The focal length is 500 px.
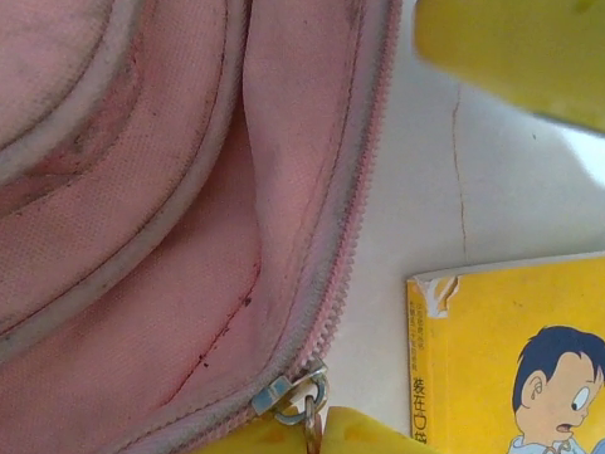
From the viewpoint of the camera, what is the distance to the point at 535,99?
4.16 inches

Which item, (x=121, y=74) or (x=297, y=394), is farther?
(x=121, y=74)

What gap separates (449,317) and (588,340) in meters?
0.069

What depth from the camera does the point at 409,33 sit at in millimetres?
180

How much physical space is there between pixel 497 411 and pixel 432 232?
77 mm

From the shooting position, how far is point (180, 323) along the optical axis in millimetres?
142

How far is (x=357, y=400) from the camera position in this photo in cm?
18.2

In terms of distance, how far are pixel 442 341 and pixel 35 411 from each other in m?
0.134

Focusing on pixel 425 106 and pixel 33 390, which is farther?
pixel 425 106

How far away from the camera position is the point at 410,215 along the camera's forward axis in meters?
0.185

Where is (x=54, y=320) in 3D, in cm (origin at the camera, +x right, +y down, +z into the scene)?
(-6.5, 2.5, 12.9)

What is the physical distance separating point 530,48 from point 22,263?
12.9cm

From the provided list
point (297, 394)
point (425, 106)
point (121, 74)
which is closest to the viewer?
point (297, 394)

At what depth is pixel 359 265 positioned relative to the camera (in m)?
0.178

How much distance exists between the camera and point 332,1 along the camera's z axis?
0.103m

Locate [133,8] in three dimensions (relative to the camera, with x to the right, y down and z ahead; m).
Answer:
(-0.041, -0.053, 0.121)

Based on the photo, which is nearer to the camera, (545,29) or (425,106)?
(545,29)

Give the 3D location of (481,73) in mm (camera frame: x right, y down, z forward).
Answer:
(39, -34, 110)

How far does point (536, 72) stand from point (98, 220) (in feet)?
0.361

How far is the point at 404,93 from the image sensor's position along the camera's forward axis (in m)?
0.181

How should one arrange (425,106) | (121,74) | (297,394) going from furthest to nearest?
(425,106), (121,74), (297,394)

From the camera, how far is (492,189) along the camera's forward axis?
0.200 metres

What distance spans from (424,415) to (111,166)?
14.2 centimetres
